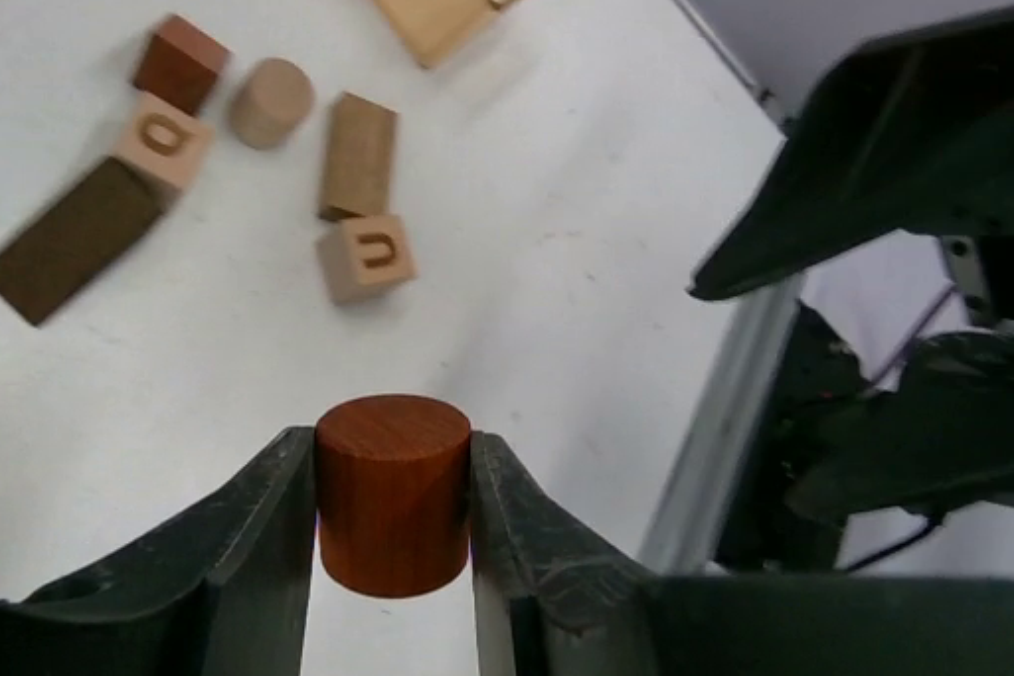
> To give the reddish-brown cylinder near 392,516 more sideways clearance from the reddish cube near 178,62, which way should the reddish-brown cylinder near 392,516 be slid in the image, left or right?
right
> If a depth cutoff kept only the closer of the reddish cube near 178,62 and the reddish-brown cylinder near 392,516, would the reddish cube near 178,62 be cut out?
yes
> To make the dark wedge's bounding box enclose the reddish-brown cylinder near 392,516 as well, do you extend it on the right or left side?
right
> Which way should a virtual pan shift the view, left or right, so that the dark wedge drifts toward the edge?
right
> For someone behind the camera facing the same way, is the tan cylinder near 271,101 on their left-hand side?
yes
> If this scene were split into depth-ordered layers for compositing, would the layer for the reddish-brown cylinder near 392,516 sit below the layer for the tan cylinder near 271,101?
no
